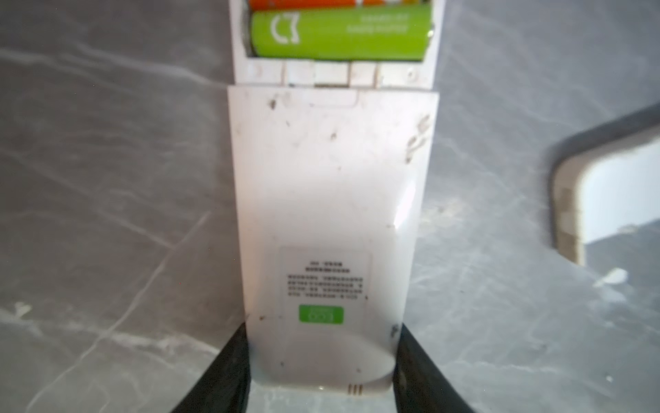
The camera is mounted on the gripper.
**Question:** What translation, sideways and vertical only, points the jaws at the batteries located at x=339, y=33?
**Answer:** 0.5 cm to the right, 9.7 cm up

